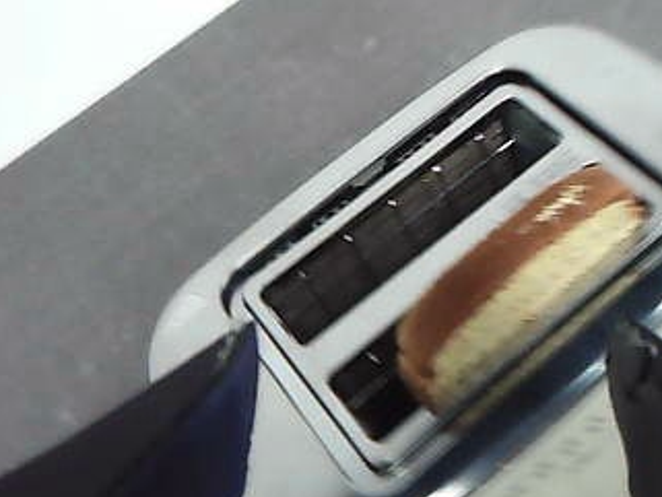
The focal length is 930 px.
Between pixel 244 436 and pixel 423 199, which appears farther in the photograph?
pixel 423 199

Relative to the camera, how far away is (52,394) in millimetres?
643

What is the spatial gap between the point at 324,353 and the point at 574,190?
4.68 inches

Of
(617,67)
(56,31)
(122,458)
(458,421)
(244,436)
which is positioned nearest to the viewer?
(122,458)

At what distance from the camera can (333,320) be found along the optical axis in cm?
42.3

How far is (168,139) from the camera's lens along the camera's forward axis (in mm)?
722

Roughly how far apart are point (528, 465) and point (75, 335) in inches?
15.67

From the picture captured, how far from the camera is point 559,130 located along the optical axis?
0.395 metres

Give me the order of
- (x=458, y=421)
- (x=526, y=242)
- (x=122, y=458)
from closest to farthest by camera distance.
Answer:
1. (x=122, y=458)
2. (x=526, y=242)
3. (x=458, y=421)

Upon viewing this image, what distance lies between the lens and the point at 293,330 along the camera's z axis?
0.407 metres

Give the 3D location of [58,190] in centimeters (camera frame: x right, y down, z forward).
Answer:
(-20.3, -4.5, 73.4)

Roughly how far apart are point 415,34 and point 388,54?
2.7 centimetres

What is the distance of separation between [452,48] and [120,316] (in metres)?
0.298

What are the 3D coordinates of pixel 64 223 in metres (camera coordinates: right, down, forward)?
(-0.193, -0.019, 0.715)

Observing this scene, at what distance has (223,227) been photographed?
662 millimetres

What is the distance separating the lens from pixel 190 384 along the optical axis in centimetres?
11.2

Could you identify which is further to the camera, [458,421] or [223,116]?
[223,116]

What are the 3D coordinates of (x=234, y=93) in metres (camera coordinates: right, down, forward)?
(-0.074, -0.119, 0.722)

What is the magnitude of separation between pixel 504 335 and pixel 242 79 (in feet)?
1.426

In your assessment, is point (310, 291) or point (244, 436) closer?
point (244, 436)

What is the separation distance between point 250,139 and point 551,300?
0.384 meters

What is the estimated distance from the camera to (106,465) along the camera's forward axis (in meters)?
0.095

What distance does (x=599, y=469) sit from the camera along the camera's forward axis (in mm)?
392
